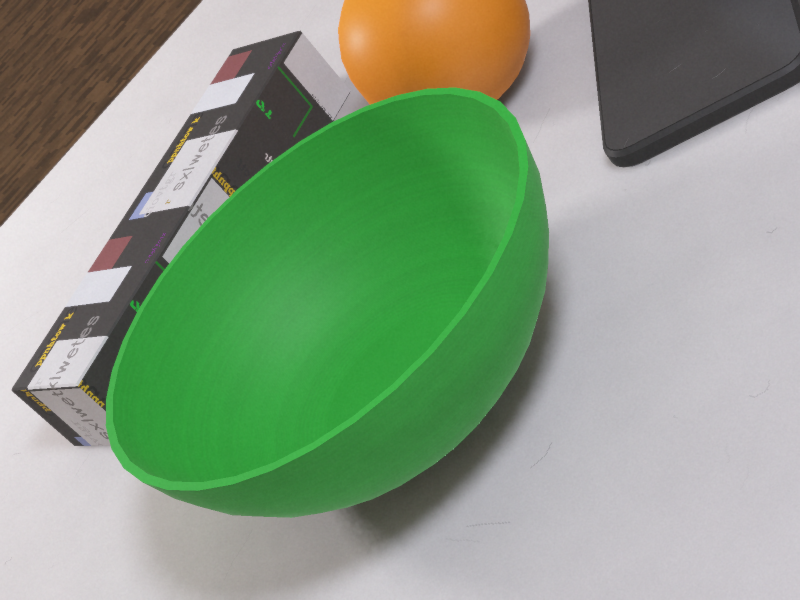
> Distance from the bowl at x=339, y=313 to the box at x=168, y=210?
11.4 cm.
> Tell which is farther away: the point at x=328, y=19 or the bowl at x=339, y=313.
The point at x=328, y=19.
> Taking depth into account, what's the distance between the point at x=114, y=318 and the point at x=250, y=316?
7.0 cm.
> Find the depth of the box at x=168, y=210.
66.2 cm.
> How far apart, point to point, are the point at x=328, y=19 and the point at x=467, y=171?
26.3 cm.
